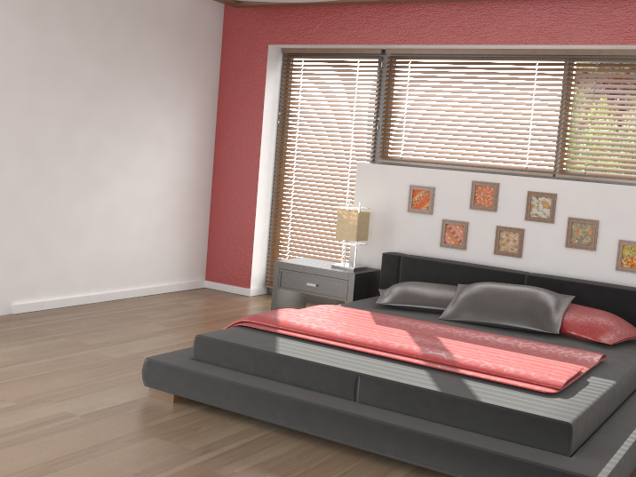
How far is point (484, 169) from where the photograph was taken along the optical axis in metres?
5.68

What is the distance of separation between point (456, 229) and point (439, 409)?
8.40 feet

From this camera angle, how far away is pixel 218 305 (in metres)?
6.23

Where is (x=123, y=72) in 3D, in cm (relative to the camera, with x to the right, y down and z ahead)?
(-144, -123, 593)

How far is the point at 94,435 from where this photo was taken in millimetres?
3296

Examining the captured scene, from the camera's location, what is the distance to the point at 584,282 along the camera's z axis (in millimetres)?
4897

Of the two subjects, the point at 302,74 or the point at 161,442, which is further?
the point at 302,74

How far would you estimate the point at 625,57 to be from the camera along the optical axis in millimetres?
5146

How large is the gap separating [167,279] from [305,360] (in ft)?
10.8

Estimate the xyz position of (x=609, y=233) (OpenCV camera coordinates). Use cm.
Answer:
(188, -3, 496)

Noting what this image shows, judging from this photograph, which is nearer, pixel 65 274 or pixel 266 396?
pixel 266 396

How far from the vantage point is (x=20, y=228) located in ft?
17.7

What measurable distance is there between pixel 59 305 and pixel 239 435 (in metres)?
2.76

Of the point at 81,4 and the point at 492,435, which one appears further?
the point at 81,4

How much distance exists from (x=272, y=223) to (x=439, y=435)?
396cm

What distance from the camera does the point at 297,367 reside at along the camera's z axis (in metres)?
3.53

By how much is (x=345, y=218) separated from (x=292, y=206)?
107 centimetres

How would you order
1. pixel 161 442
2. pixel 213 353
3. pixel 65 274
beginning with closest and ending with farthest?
1. pixel 161 442
2. pixel 213 353
3. pixel 65 274

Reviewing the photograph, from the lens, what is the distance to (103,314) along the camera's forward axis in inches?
220

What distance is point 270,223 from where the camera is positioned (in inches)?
267

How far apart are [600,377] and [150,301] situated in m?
3.67

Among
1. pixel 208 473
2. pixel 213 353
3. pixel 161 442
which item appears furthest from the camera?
pixel 213 353

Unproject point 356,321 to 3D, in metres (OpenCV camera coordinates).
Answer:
(0.21, 0.44, 4.22)
